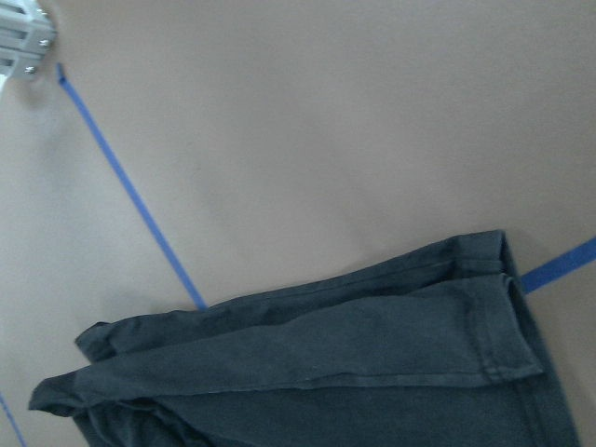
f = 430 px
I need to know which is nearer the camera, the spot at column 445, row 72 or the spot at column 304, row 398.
the spot at column 445, row 72
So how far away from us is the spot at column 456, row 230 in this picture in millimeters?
around 247 mm
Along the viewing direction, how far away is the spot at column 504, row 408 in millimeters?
around 240 mm
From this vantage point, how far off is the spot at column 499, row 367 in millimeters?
around 238 mm
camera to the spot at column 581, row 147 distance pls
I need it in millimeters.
around 212 mm
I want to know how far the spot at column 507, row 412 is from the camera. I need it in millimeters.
around 240 mm
